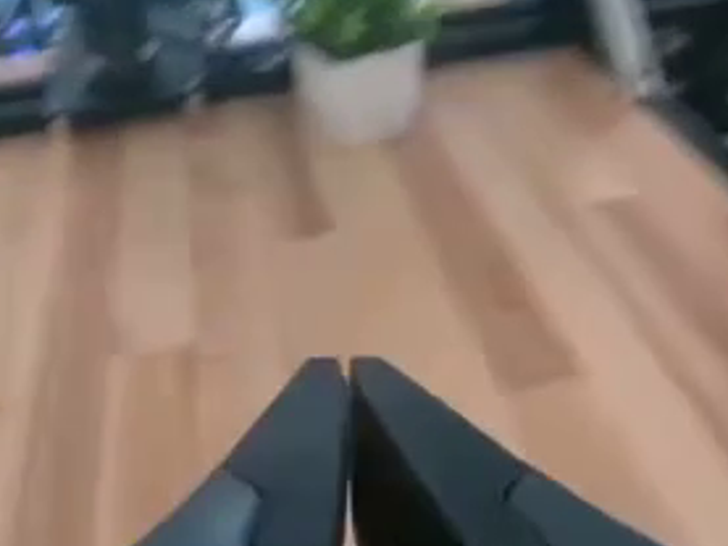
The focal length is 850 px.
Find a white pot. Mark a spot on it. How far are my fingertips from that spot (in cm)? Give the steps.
Where the fingertips would meet: at (357, 396), depth ≈ 11.0 cm
White pot: at (358, 93), depth ≈ 55.4 cm
Ahead = object depth - fingertip depth = 55.4 - 11.0 = 44.4 cm
Right of the fingertips ≈ 4.2 cm
Down from the fingertips ≈ -11.9 cm
Total distance = sqrt(ahead^2 + right^2 + down^2) = sqrt(44.4^2 + 4.2^2 + (-11.9)^2) = 46.2 cm
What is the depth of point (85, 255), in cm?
51.8
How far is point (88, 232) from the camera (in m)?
0.539
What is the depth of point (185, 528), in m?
0.063
